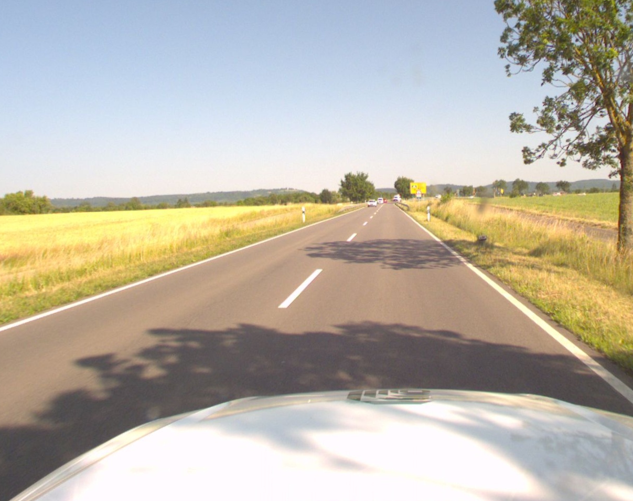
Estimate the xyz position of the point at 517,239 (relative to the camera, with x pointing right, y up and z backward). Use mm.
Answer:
(7578, 389, -18292)

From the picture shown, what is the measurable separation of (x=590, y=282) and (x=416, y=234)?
41.5 feet

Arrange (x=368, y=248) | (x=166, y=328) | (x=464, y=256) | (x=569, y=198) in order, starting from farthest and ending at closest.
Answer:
(x=569, y=198)
(x=368, y=248)
(x=464, y=256)
(x=166, y=328)

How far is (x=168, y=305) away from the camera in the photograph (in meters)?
8.07

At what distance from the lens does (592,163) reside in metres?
12.8

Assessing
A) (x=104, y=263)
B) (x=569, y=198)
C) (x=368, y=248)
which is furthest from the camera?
(x=569, y=198)

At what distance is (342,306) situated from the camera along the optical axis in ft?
24.6

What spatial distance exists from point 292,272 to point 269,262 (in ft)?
6.62

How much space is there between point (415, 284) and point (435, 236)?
11.8 metres

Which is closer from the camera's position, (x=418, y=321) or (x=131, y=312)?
(x=418, y=321)

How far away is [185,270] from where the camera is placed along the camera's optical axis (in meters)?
12.4

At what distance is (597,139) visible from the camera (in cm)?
1218

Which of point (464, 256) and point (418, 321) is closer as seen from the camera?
point (418, 321)

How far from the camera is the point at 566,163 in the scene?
12.4 m

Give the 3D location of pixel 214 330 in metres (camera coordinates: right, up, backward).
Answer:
(-1.19, -0.93, -6.53)

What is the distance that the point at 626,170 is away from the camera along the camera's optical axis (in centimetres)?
1012

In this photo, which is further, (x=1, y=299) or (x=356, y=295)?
(x=1, y=299)

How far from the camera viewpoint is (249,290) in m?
9.13

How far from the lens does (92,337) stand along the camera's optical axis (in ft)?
21.2

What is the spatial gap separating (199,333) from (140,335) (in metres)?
0.68

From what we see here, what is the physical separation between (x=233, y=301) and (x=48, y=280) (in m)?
5.62

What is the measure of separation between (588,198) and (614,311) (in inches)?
1786

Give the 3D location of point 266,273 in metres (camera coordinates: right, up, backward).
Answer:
(-1.01, -0.46, -11.27)
